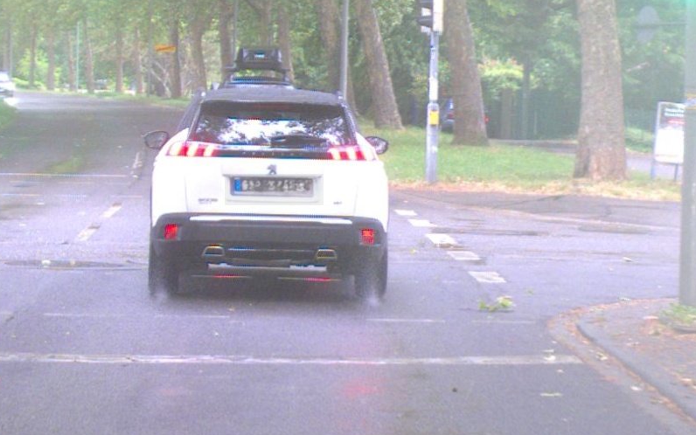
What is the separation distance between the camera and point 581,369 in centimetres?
1670

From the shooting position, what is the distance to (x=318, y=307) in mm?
21343

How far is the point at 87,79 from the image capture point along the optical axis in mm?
21154

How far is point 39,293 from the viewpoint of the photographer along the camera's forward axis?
21.7 meters

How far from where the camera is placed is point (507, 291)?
76.1ft

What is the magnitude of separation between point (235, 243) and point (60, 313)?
1.53m

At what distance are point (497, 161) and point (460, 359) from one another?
32.1 metres

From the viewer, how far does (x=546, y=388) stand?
15.5 meters

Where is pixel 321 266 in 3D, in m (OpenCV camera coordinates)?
(-0.19, 0.36, 21.73)

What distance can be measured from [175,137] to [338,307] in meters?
2.96

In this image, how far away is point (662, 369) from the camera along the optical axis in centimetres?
1636

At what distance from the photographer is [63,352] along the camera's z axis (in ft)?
57.3

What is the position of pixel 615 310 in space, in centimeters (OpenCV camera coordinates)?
(199, 68, 2226)

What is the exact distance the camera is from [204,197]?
21277 millimetres

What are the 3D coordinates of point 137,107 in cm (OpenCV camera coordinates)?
(-148, -78, 2119)

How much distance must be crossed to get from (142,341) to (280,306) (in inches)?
132
